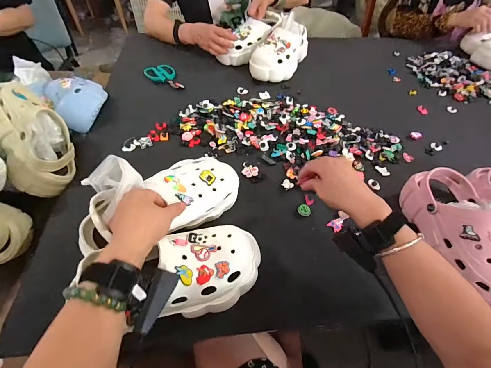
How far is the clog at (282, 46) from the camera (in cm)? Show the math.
Endpoints: (302, 24), (259, 80)
Physical span: about 21.7 cm
Span in the image = sqrt((302 - 259)^2 + (80 - 24)^2) = 71 px
Focal length: about 280 px
Depth = focal length * physical span / span in the image = 280 * 21.7 / 71 = 85.6 cm
